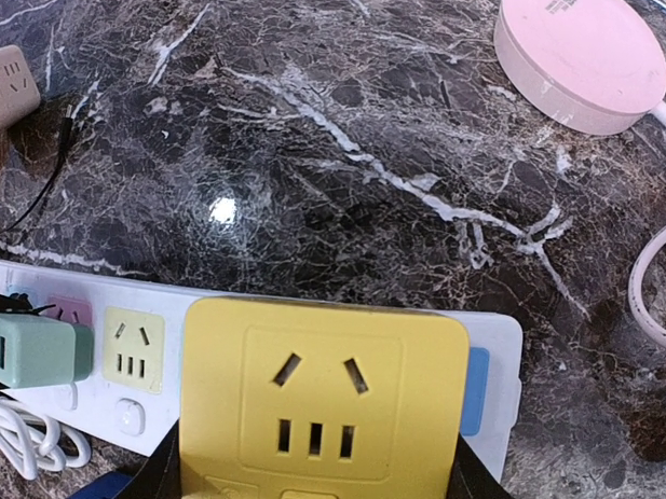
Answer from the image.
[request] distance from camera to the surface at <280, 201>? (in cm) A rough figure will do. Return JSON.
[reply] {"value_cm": 17}
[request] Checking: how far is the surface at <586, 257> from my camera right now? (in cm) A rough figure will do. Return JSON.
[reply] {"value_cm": 15}
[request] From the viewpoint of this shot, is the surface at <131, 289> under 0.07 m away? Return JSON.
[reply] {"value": false}
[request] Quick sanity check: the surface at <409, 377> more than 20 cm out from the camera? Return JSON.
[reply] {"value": false}
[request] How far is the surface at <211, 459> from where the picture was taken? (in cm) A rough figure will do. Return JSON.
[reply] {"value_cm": 7}
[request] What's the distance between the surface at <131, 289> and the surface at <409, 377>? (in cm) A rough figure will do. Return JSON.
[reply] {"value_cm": 12}
